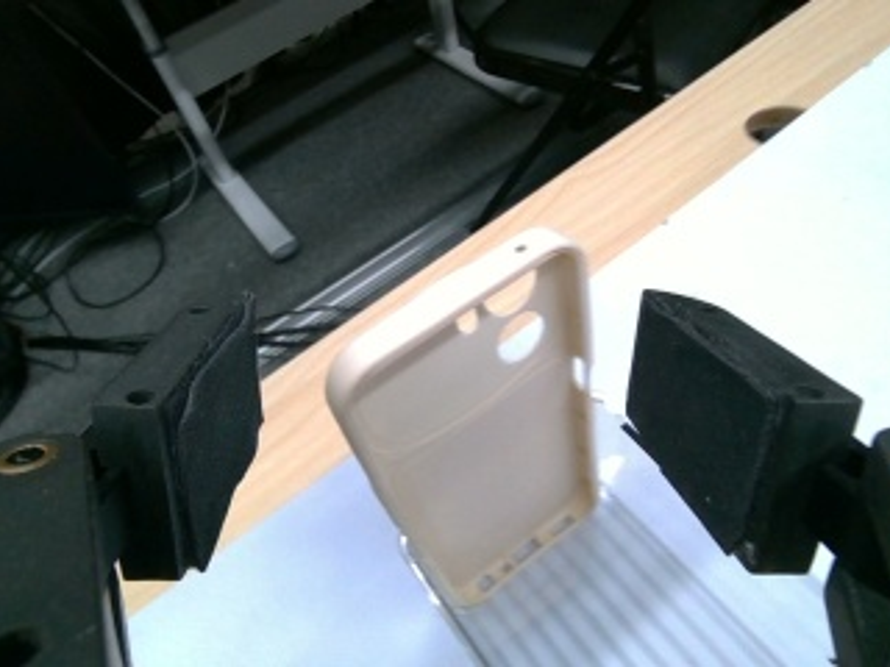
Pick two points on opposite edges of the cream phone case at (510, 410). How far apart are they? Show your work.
Real span ~ 8.3 cm
Opposite edges: (376, 488), (588, 366)
Span in the image = sqrt((588 - 376)**2 + (488 - 366)**2) = 245 px
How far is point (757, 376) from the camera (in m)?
0.078
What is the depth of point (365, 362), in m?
0.149
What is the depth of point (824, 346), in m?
0.305
